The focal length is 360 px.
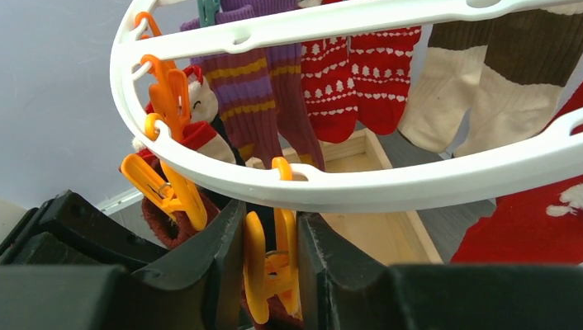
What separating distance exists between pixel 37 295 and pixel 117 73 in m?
0.18

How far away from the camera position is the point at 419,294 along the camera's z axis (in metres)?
0.03

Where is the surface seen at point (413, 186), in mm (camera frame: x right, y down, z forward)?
(36, 6, 107)

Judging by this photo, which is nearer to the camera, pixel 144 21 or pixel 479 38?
pixel 144 21

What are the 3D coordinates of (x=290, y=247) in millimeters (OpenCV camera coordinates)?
(-1, 30, 132)

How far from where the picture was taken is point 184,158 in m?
0.14

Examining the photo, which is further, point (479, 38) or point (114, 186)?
point (114, 186)

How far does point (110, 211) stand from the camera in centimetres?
66.9

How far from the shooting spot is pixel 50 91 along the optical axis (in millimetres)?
548

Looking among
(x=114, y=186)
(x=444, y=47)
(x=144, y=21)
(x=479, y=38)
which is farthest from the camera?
(x=114, y=186)

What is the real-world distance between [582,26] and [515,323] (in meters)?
0.33

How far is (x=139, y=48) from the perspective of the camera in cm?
19.9

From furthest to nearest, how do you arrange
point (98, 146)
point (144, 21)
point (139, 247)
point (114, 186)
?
1. point (114, 186)
2. point (98, 146)
3. point (144, 21)
4. point (139, 247)

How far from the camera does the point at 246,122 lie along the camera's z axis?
0.24 m

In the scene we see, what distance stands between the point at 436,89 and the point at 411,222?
0.20 m

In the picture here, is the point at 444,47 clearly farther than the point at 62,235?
Yes

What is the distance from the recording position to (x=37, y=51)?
1.652ft

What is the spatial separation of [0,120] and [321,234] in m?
0.65

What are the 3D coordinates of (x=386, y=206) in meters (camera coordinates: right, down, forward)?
(0.030, 0.013, 0.114)

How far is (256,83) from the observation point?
0.750 ft

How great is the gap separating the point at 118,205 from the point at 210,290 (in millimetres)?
693

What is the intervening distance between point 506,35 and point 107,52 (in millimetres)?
536

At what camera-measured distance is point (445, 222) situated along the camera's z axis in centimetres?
57.1
